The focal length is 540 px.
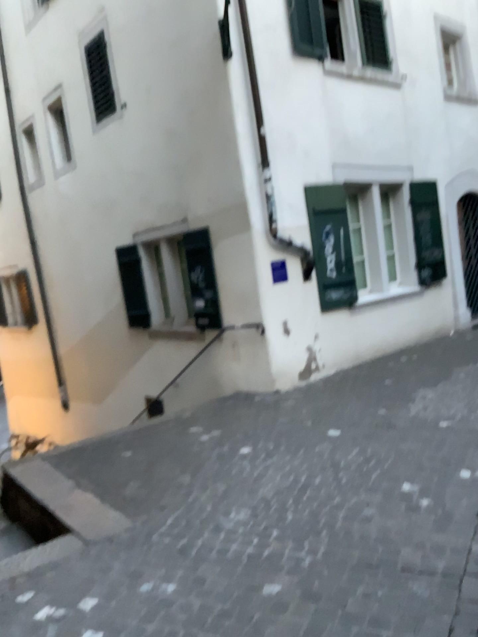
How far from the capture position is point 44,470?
497 cm

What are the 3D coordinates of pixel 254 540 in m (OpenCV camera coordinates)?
(0.09, 1.33, 3.12)

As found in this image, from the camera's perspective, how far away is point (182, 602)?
257 centimetres

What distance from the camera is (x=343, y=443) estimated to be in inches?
182

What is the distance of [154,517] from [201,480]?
619 millimetres

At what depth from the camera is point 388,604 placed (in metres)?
2.40

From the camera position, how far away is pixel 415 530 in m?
3.07

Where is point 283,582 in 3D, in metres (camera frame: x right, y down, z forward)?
(0.23, 1.34, 2.65)

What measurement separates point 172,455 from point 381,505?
2.10 meters

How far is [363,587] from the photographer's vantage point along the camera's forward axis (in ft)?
8.34

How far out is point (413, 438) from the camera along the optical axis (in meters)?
4.57

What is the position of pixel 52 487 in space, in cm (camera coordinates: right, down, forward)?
(-155, 147, 449)

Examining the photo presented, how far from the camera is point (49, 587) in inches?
113

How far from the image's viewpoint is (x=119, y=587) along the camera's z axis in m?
2.78
